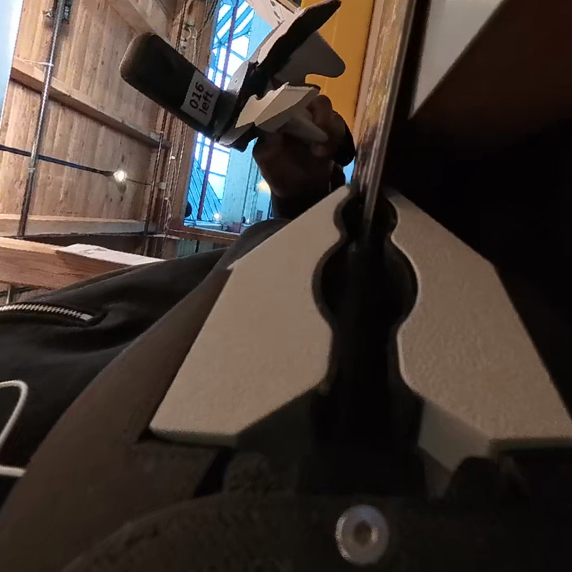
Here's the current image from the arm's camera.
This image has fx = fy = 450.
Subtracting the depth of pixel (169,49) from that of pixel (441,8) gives -28 centimetres.
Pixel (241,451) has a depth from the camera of 7 centimetres.
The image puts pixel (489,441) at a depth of 6 centimetres.
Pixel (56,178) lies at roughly 489 centimetres from the camera.
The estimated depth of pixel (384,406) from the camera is 14 centimetres.
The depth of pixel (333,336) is 8 centimetres.
